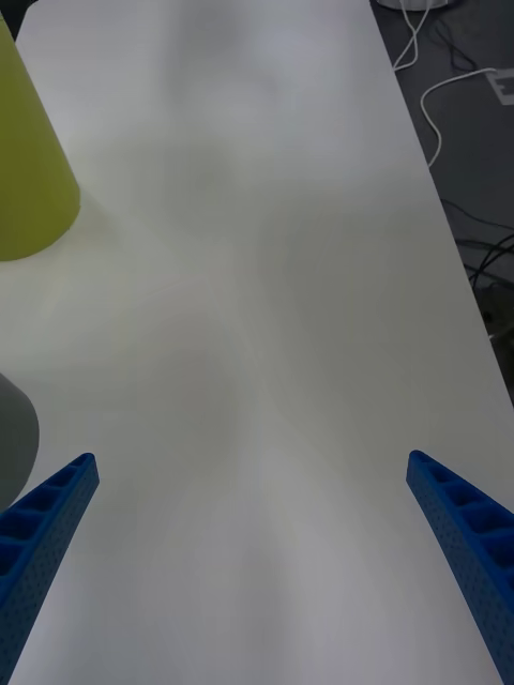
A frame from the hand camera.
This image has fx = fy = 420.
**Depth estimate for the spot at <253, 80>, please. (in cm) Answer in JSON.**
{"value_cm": 61.7}

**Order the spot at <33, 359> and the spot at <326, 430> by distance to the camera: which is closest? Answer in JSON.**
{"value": "spot at <326, 430>"}

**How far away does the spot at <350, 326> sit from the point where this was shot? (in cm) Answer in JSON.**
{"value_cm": 41.9}

